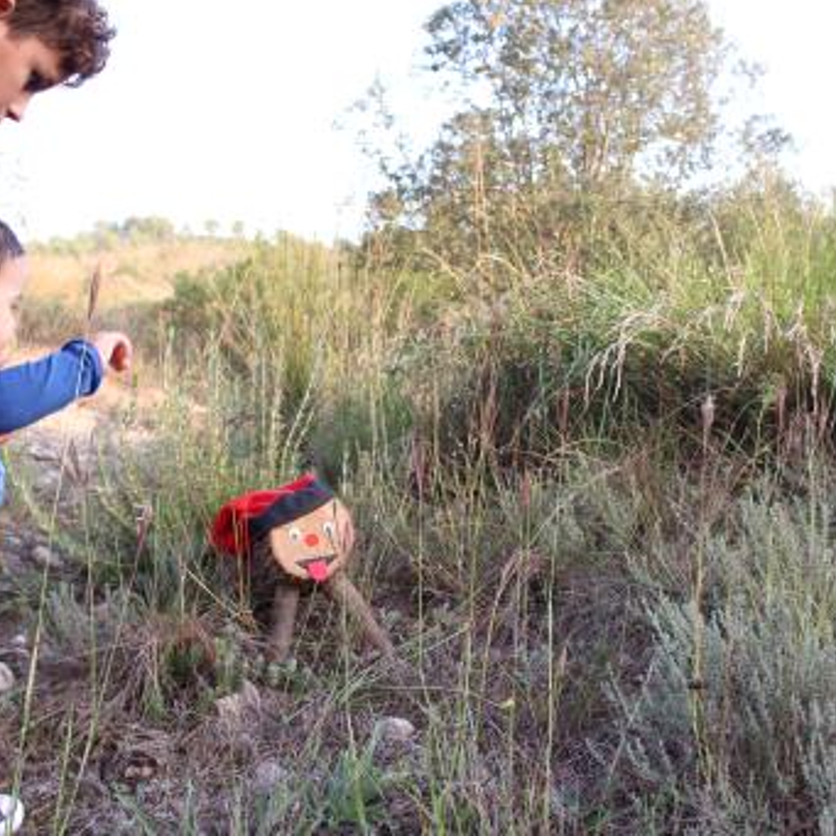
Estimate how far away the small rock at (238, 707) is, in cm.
257.2
